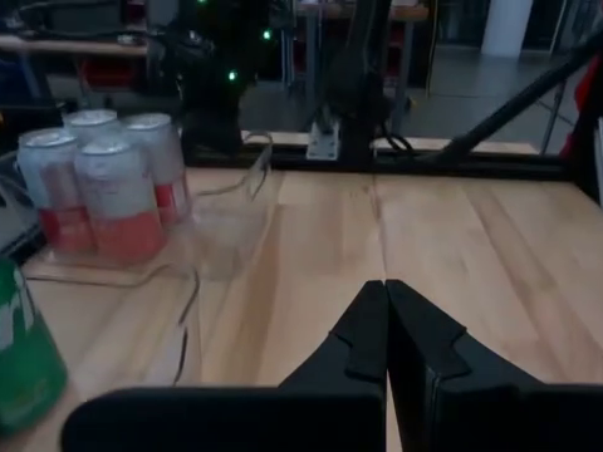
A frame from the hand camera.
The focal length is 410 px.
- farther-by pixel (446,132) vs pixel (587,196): 2522 mm
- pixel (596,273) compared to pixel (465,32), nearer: pixel (596,273)
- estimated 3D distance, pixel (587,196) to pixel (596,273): 222 mm
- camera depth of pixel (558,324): 361 mm
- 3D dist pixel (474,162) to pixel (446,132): 2670 mm
